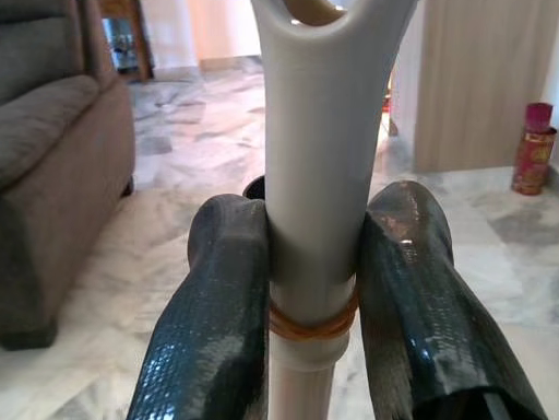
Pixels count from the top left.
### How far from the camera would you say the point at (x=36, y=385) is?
110.4 centimetres

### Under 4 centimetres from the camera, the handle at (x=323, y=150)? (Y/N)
N

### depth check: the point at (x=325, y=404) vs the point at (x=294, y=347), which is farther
The point at (x=325, y=404)

